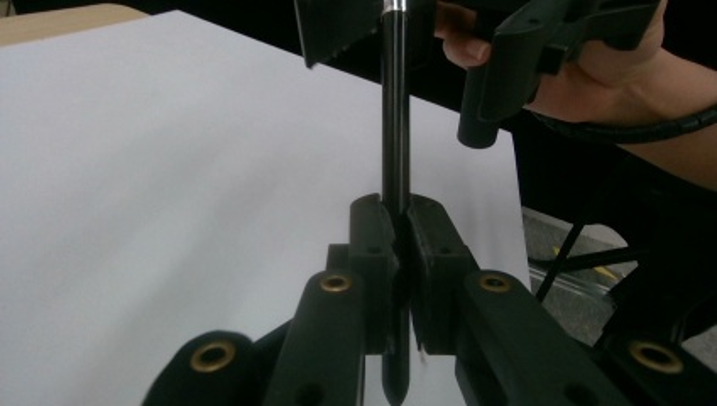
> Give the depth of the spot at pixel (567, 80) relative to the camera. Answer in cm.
About 23.3 cm
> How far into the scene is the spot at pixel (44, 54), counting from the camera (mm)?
About 337 mm
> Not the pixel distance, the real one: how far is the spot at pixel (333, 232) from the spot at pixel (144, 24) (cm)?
About 39.6 cm
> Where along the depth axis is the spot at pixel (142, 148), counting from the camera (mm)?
About 275 mm
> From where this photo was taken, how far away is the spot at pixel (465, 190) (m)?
About 0.356 m
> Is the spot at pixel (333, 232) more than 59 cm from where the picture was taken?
No
